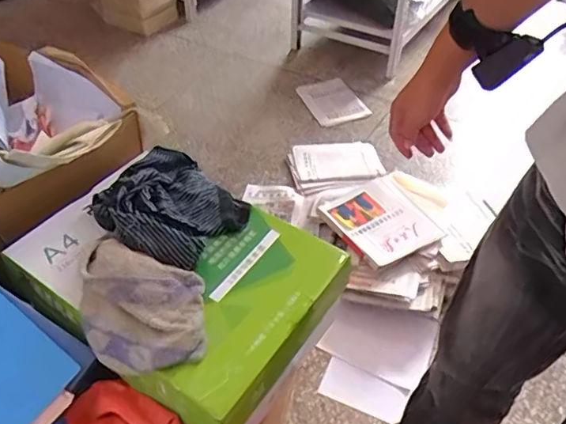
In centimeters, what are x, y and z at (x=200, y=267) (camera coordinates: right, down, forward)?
(-12.4, 8.4, 79.3)

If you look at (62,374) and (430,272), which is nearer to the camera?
(62,374)

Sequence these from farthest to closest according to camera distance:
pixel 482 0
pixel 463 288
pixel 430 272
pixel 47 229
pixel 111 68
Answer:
pixel 111 68
pixel 430 272
pixel 47 229
pixel 463 288
pixel 482 0

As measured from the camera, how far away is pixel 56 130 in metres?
1.140

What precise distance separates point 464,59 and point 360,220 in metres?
0.849

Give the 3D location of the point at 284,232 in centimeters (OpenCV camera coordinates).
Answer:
(0.1, 3.3, 84.0)

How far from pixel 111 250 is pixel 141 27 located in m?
2.143

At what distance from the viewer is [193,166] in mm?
941

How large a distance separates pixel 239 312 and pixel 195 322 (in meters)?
0.065

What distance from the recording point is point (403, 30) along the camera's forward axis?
6.907ft

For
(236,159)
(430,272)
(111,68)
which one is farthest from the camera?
(111,68)

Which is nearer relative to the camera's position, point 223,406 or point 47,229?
point 223,406

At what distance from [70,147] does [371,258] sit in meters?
0.798

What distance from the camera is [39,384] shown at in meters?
0.746

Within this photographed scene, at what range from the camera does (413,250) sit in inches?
53.31

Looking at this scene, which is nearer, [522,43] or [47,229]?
[522,43]

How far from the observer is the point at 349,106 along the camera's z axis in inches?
81.09

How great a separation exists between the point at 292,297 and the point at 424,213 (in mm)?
791

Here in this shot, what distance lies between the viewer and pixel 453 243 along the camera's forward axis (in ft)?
4.702

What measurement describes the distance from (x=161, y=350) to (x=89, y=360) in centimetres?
11.8

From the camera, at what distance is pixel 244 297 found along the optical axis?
756 millimetres

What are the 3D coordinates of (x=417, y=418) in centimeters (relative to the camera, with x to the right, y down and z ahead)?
(22.9, 35.2, 93.5)

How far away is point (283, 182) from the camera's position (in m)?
1.724
